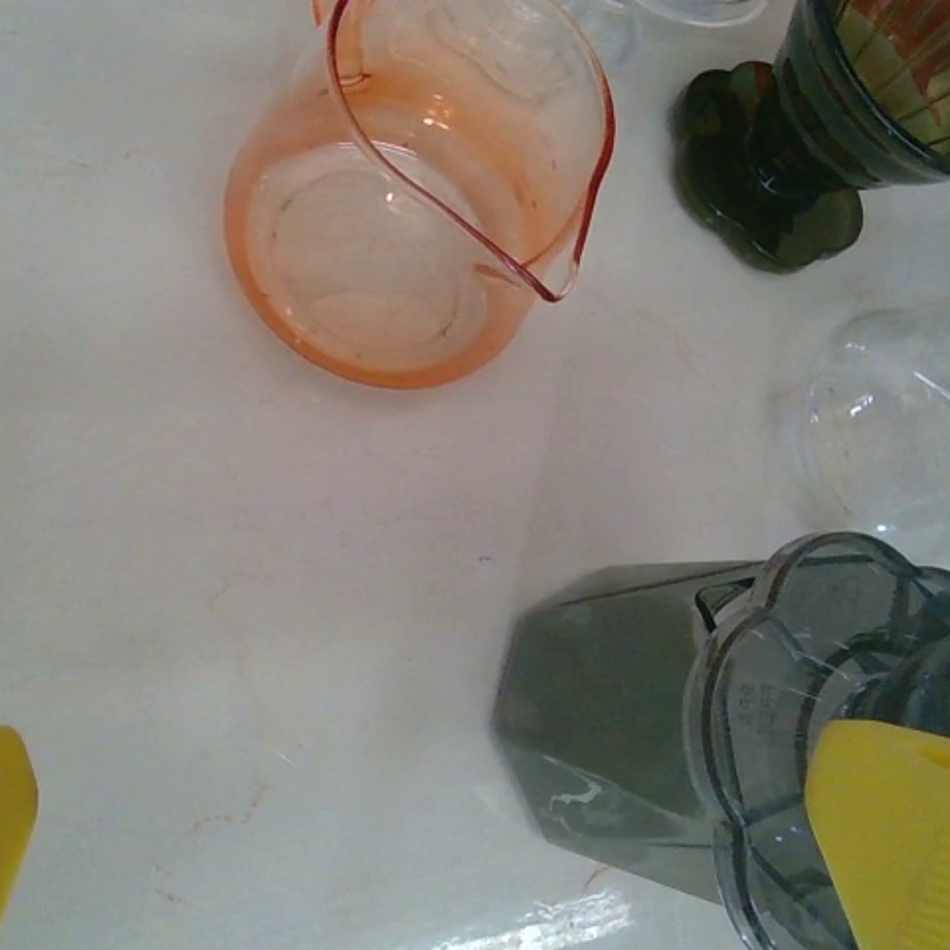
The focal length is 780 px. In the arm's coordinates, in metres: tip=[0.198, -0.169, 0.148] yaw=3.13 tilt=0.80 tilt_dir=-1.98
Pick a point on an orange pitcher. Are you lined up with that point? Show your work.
Orange pitcher: pixel (394, 123)
Spot straight below the gripper: (241, 724)
Offset right in the picture ≈ 0.042 m
Offset up in the picture ≈ 0.200 m
Picture right, in the arm's axes = (cos(yaw), sin(yaw)) = (cos(3.13), sin(3.13)) = (-1.000, 0.012)
Picture up, in the arm's axes = (-sin(yaw), cos(yaw)) = (-0.012, -1.000)
Move = offset right × picture right + offset up × picture up = 0.042 × (-1.000, 0.012) + 0.200 × (-0.012, -1.000) = (-0.044, -0.199) m
Target = tip + move = (0.198, -0.169) + (-0.044, -0.199) = (0.154, -0.368) m
Distance to move = √((-0.044)² + (-0.199)²) = 0.204 m
Lined up (within 0.02 m)? 0.204 ≥ 0.02, so no
